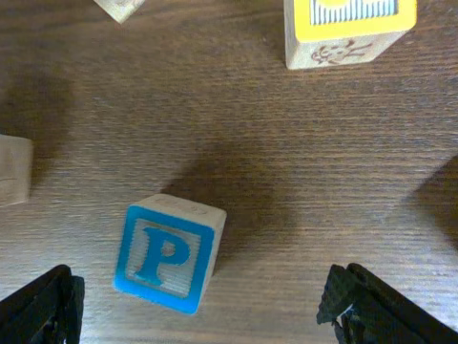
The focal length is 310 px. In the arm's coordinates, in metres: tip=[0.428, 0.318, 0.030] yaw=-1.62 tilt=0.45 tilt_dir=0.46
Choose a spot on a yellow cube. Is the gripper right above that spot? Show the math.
Yellow cube: at (342, 32)
Going straight down, the gripper lands at: (191, 277)
Offset right in the picture ≈ 0.043 m
Offset up in the picture ≈ 0.077 m
Picture right, in the arm's axes = (cos(yaw), sin(yaw)) = (cos(-1.62), sin(-1.62)) = (-0.049, -0.999)
Picture up, in the arm's axes = (-sin(yaw), cos(yaw)) = (0.999, -0.049)
Move = offset right × picture right + offset up × picture up = 0.043 × (-0.049, -0.999) + 0.077 × (0.999, -0.049) = (0.075, -0.047) m
Goal = tip + move = (0.428, 0.318) + (0.075, -0.047) = (0.503, 0.271) m
Distance to move = √(0.075² + (-0.047)²) = 0.089 m
Lined up (within 0.02 m)? 0.089 ≥ 0.02, so no
